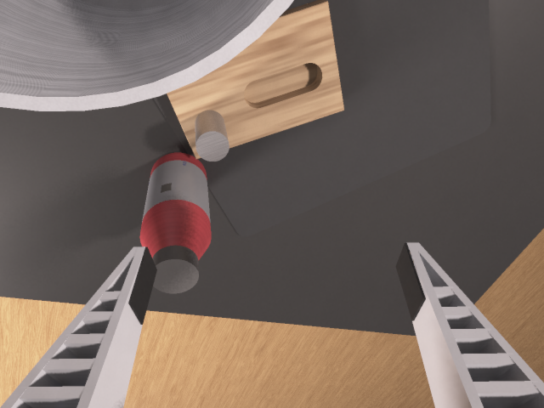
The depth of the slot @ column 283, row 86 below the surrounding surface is 0.013 meters.
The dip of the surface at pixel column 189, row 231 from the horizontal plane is 65°.
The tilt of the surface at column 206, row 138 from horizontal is 1°.
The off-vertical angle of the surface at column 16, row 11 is 4°.
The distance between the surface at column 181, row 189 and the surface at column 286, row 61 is 0.125 meters.
